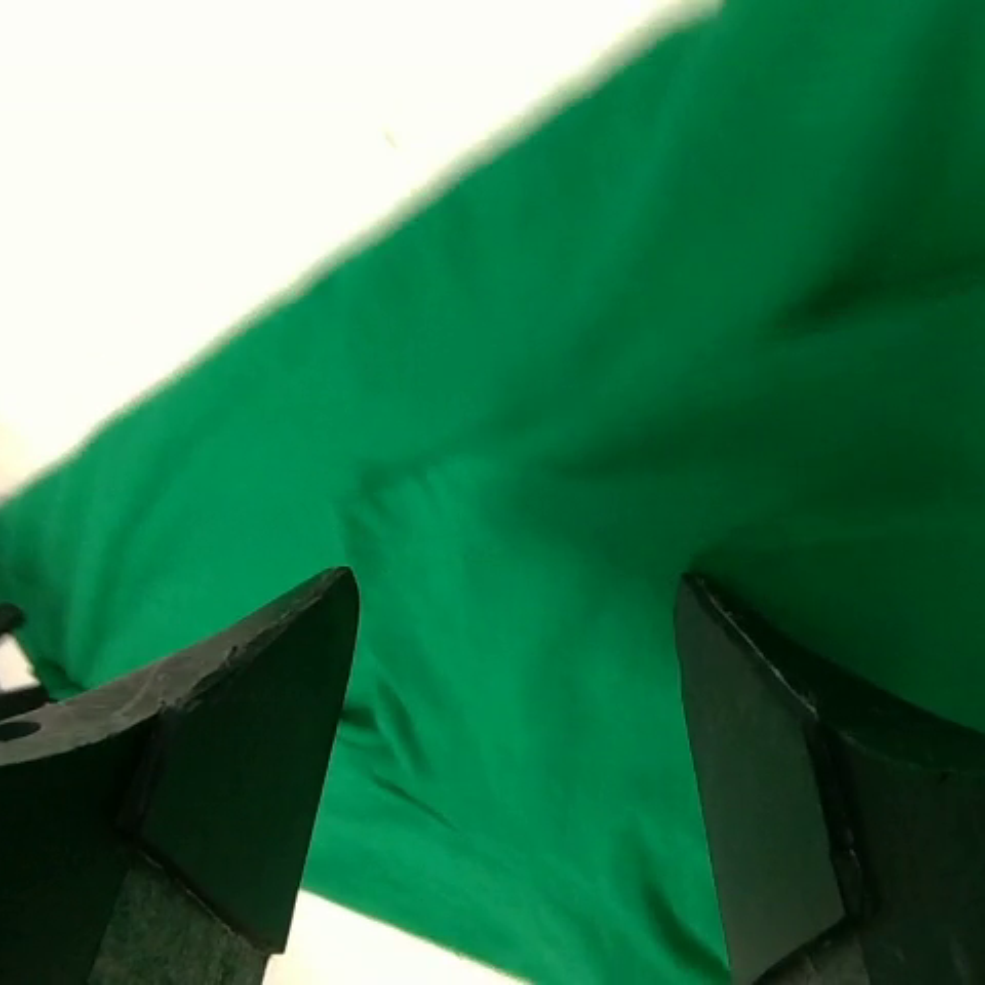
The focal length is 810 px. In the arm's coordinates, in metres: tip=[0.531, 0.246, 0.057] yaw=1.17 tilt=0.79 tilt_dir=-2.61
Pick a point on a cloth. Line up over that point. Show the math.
Cloth: pixel (546, 516)
Going straight down, the gripper lands at: (577, 549)
Offset right in the image ≈ -0.008 m
Offset up in the image ≈ 0.005 m
Image right, in the arm's axes = (cos(yaw), sin(yaw)) = (cos(1.17), sin(1.17)) = (0.390, 0.921)
Image up, in the arm's axes = (-sin(yaw), cos(yaw)) = (-0.921, 0.390)
Move = offset right × image right + offset up × image up = -0.008 × (0.390, 0.921) + 0.005 × (-0.921, 0.390) = (-0.008, -0.005) m
Target = tip + move = (0.531, 0.246) + (-0.008, -0.005) = (0.523, 0.241) m
Distance to move = √((-0.008)² + (-0.005)²) = 0.009 m
Already lined up (within 0.02 m)? 0.009 < 0.02, so yes
